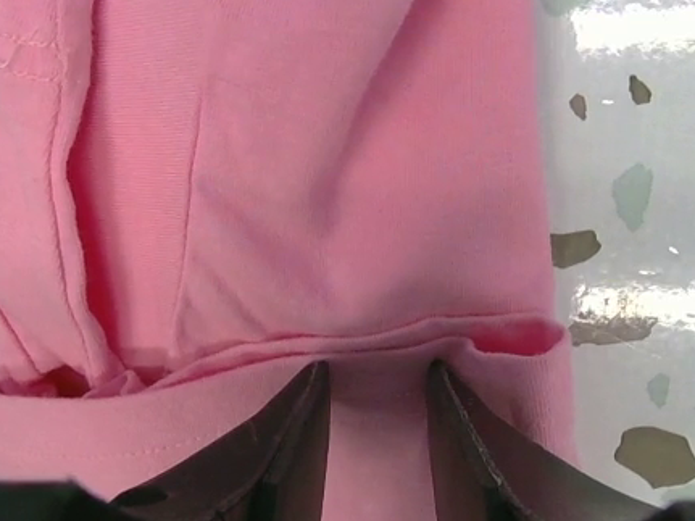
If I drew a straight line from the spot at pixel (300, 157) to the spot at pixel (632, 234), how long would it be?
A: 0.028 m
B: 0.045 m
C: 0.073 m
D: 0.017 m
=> C
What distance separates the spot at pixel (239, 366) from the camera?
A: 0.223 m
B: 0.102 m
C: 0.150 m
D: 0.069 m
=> C
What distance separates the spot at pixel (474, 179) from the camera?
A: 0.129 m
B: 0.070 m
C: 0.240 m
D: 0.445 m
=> A
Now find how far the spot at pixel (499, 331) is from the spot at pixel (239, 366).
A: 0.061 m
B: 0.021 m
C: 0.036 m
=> A
